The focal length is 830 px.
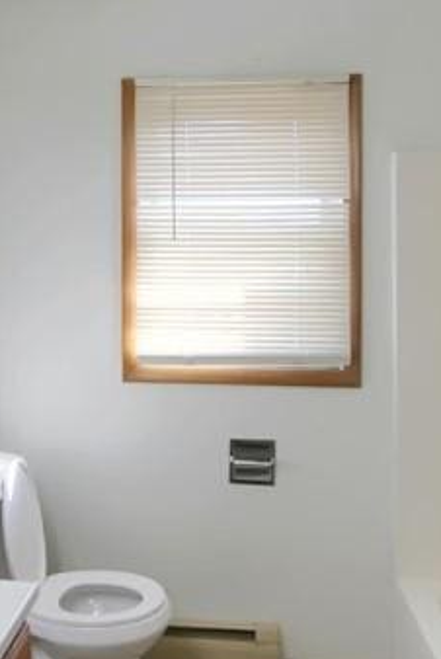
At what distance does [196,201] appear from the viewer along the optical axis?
294cm

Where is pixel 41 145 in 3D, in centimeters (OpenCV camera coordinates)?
(-63, -63, 297)

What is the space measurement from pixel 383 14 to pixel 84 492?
6.20 ft

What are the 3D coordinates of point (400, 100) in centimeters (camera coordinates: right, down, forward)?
(58, -74, 292)

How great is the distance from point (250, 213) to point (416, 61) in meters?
0.72

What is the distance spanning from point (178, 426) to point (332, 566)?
28.7 inches

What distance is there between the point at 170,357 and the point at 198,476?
1.41 ft

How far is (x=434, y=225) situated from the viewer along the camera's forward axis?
9.36ft

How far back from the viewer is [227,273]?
115 inches

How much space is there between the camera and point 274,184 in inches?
115

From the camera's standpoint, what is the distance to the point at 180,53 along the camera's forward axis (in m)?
2.96

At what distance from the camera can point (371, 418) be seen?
9.47 ft

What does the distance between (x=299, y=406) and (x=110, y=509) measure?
763mm

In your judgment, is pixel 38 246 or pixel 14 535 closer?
pixel 14 535

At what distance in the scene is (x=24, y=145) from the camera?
297 cm

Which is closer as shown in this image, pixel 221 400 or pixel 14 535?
pixel 14 535

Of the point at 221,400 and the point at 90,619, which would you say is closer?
the point at 90,619

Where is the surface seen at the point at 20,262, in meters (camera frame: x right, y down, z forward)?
(-0.71, -0.23, 2.96)

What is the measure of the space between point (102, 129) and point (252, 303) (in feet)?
2.60

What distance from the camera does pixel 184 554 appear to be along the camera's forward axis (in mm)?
2904

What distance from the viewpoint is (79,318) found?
2.95 metres
